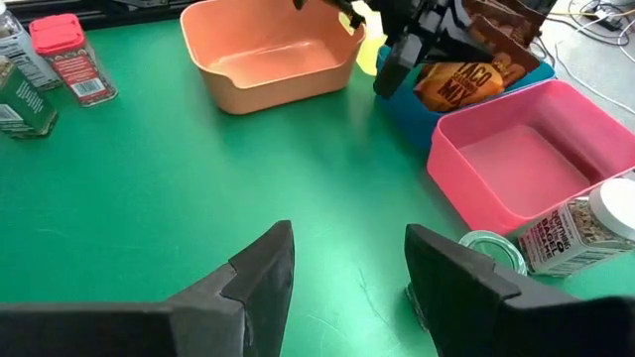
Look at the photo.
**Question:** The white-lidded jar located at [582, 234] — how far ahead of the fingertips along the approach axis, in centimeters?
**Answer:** It's 12.1 cm.

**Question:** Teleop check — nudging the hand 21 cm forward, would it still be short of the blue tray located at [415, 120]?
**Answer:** Yes

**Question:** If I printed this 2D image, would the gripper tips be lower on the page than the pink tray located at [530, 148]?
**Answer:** Yes.

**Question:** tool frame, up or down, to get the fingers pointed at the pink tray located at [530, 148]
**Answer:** In the end effector's frame, the vertical direction toward the pink tray located at [530, 148] is down.

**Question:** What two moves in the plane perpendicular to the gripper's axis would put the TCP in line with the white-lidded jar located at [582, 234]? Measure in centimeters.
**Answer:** Go 18.9 cm to the right and 7.1 cm down.

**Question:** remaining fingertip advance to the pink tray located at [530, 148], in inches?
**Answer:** Something like 11.3 in.

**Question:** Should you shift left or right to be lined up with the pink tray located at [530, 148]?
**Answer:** Easy: right.

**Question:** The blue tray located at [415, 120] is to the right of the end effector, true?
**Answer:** Yes

